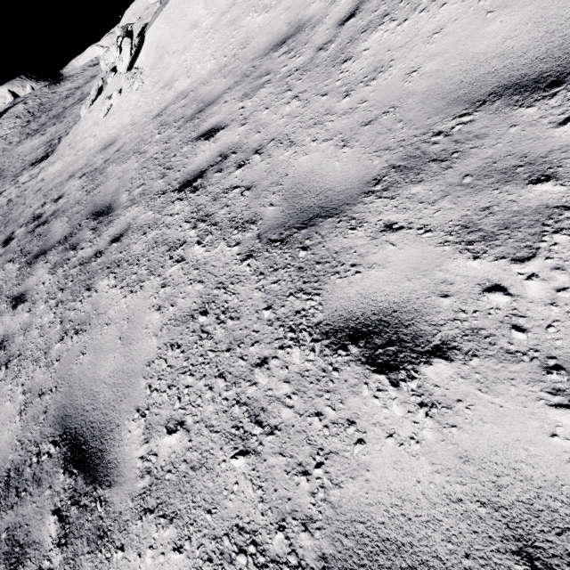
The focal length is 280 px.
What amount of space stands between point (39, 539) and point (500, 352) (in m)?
3.15

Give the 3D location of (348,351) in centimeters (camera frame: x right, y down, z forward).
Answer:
(35, 37, 158)

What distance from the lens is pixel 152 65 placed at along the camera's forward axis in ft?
25.1

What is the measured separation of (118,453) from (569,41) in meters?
4.00

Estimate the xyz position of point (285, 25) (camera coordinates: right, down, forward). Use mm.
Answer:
(7, -4270, 4688)

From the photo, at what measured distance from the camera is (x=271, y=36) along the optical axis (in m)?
4.91

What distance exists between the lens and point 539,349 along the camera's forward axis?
3.92 feet

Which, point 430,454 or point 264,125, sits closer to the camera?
point 430,454

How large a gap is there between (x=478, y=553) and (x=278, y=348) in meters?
1.21

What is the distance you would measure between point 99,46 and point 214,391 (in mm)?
62217

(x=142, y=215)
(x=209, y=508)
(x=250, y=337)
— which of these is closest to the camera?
(x=209, y=508)

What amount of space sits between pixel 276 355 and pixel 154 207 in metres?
3.17

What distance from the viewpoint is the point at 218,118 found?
4.41m

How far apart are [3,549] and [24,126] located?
68.4 m

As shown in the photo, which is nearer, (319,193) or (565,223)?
(565,223)

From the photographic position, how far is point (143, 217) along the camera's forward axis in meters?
3.95

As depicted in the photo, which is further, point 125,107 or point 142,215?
point 125,107

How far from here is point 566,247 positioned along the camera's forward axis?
1323 millimetres

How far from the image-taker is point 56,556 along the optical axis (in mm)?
1870

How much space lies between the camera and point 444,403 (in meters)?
1.26

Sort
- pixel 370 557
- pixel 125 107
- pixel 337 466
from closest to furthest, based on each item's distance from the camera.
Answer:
pixel 370 557 < pixel 337 466 < pixel 125 107

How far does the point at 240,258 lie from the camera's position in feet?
8.05

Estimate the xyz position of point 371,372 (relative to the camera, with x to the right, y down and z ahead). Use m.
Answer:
(0.45, 0.45, 1.47)
